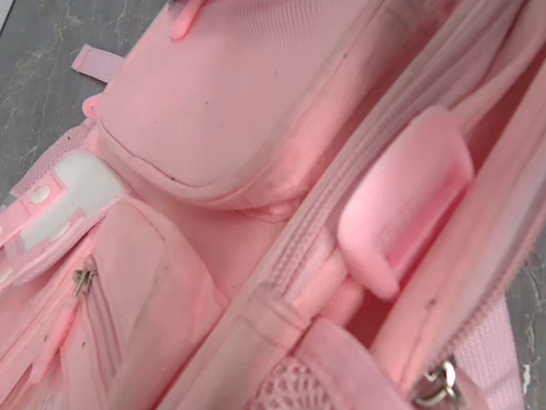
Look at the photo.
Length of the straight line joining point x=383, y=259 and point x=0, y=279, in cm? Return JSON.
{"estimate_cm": 22.9}
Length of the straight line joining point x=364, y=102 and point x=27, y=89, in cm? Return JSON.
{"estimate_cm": 44.5}
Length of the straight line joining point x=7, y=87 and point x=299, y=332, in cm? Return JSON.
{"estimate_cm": 50.8}
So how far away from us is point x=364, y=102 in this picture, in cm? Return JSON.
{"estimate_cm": 13.5}
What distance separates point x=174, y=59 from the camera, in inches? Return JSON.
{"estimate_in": 10.0}
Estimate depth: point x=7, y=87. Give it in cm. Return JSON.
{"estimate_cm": 49.7}
